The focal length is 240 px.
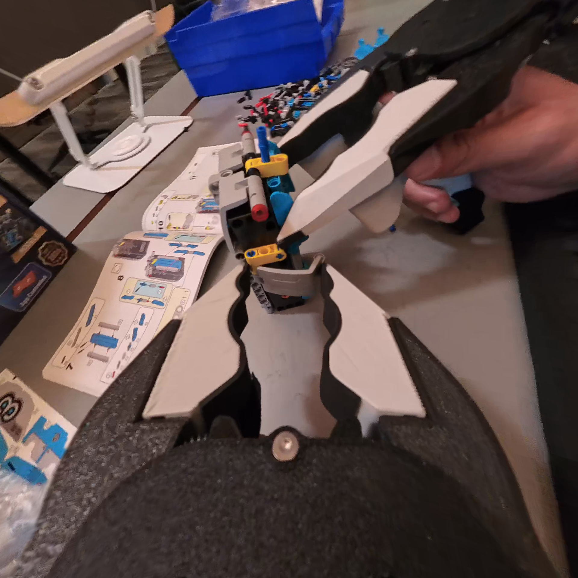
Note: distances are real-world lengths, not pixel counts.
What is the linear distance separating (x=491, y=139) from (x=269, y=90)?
0.476 meters

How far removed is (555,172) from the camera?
0.137 meters

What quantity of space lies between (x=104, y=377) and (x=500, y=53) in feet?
1.042

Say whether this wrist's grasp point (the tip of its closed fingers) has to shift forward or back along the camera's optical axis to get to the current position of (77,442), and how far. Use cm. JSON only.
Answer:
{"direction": "back", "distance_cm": 9.7}

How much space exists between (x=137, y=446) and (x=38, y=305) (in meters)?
0.341

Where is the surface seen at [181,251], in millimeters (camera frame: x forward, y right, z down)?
(252, -112, -39)

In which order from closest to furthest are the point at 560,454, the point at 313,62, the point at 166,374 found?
1. the point at 166,374
2. the point at 560,454
3. the point at 313,62

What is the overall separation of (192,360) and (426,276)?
0.191m

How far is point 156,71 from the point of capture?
305.9 cm

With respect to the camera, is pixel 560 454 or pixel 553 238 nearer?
pixel 560 454

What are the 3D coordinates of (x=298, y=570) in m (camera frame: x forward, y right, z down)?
(0.037, 0.001, 0.043)

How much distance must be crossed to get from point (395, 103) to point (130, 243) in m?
0.282

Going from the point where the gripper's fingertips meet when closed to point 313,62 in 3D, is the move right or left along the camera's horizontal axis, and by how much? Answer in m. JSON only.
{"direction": "right", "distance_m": 0.042}

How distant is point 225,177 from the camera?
0.435 feet

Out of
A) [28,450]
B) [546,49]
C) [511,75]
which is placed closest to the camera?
[511,75]

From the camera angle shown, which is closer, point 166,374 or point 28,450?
point 166,374

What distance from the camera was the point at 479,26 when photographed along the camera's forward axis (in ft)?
0.340

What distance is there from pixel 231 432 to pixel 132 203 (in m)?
0.400

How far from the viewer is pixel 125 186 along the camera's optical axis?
387 millimetres

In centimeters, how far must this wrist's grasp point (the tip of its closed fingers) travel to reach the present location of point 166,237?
18.8

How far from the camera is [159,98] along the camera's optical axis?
1.890ft

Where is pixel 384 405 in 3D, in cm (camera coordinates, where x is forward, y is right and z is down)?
(6.4, 2.5, 3.0)

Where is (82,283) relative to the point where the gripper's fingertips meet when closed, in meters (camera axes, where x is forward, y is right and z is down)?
(0.132, -0.243, 0.008)

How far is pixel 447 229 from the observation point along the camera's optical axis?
0.218 meters

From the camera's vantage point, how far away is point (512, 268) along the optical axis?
0.186 m

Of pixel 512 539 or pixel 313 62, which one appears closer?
pixel 512 539

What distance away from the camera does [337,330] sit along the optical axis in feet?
0.321
